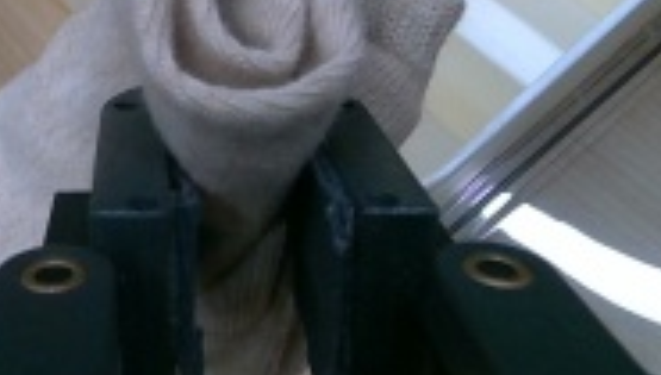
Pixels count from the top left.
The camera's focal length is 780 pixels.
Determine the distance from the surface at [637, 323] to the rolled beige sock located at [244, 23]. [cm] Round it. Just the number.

19

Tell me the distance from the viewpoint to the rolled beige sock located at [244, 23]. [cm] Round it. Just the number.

8

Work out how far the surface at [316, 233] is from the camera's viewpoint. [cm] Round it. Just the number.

8

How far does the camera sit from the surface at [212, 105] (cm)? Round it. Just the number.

7

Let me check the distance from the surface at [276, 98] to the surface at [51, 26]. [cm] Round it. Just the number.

21

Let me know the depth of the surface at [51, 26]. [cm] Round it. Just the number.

26

